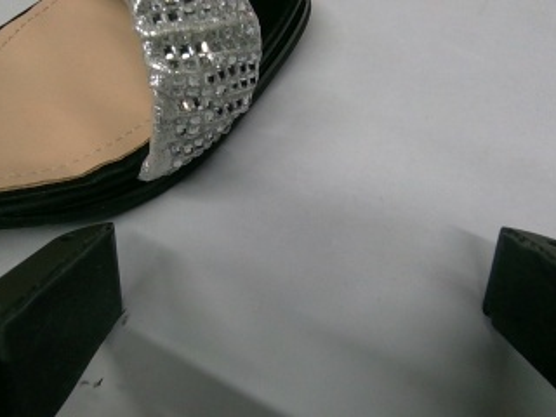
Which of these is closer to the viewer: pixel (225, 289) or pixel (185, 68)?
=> Pixel (185, 68)
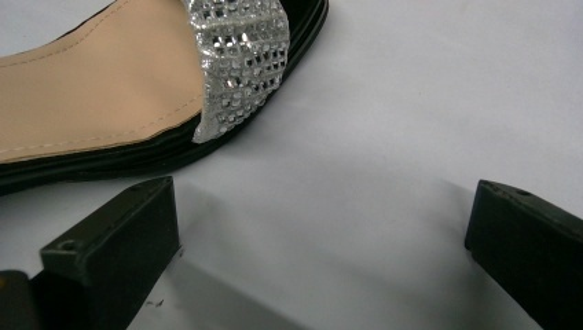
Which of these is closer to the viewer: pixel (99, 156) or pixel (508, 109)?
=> Pixel (99, 156)
